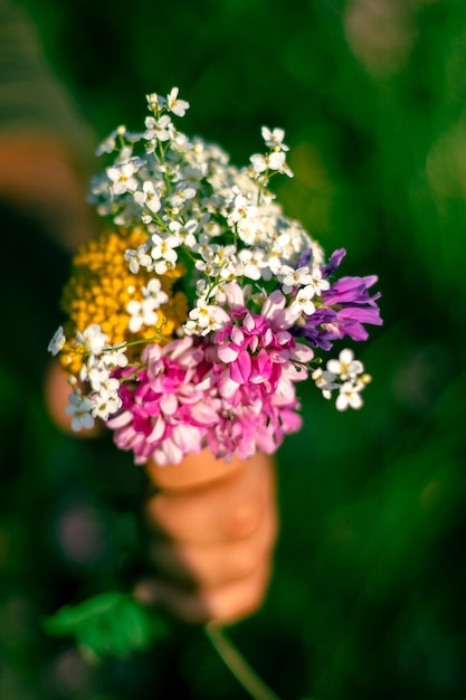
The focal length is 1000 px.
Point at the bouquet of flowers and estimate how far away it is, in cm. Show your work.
Position in the image: (203, 302)
Edge pixels: (153, 94), (240, 456)
Span in pixels = sqrt((240 - 153)^2 + (456 - 94)^2) = 372 px
Actual span: about 12.3 cm
Depth = focal length * actual span / span in pixels = 1000 * 12.3 / 372 = 33.1 cm
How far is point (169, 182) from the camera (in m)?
0.351
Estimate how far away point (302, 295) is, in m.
0.314
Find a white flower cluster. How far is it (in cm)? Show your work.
Position in the image: (203, 248)
Edge pixels: (153, 94), (341, 409)
Span in pixels = sqrt((341 - 153)^2 + (409 - 94)^2) = 367 px
Actual span: about 12.2 cm
Depth = focal length * actual span / span in pixels = 1000 * 12.2 / 367 = 33.2 cm
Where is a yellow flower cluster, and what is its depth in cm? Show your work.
Position in the image: (114, 294)
Edge pixels: (60, 359), (145, 235)
Span in pixels = sqrt((145 - 60)^2 + (359 - 235)^2) = 150 px
Actual span: about 5.2 cm
Depth = focal length * actual span / span in pixels = 1000 * 5.2 / 150 = 34.7 cm
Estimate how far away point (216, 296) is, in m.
0.323
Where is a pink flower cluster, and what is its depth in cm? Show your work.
Position in the image: (215, 387)
Edge pixels: (116, 441), (302, 344)
Span in pixels = sqrt((302 - 116)^2 + (441 - 344)^2) = 210 px
Actual span: about 6.9 cm
Depth = focal length * actual span / span in pixels = 1000 * 6.9 / 210 = 32.9 cm
